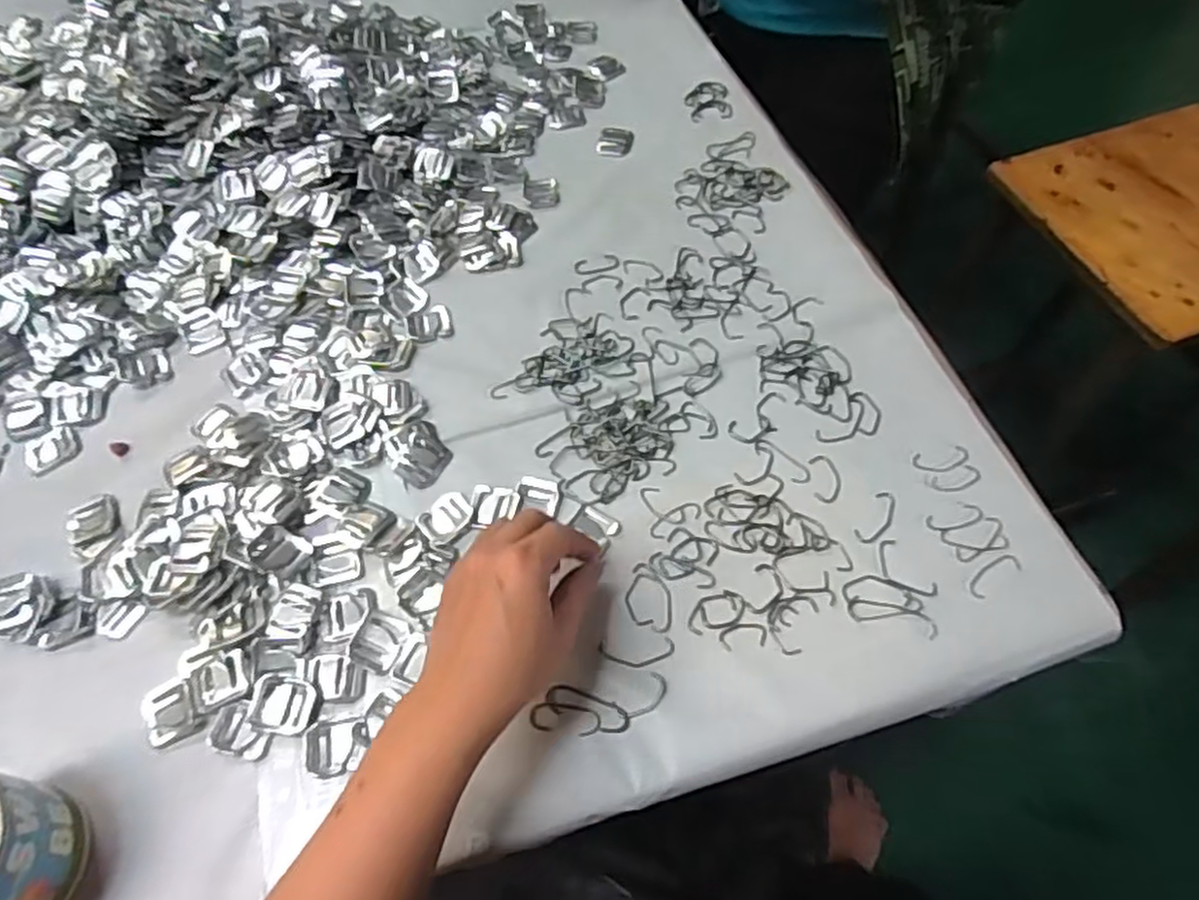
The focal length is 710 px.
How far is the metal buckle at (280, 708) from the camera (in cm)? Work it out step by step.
Edges: (250, 704), (321, 704)
Physical span ≈ 4.2 cm
Span in pixels = 321 − 250 = 71 px
Distance from the camera = focal length × physical span / span in pixels = 710 × 4.2 / 71 = 42.0 cm
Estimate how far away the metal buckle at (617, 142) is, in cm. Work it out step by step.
Edges: (596, 142), (633, 142)
Physical span ≈ 3.5 cm
Span in pixels = 633 − 596 = 37 px
Distance from the camera = focal length × physical span / span in pixels = 710 × 3.5 / 37 = 67.2 cm
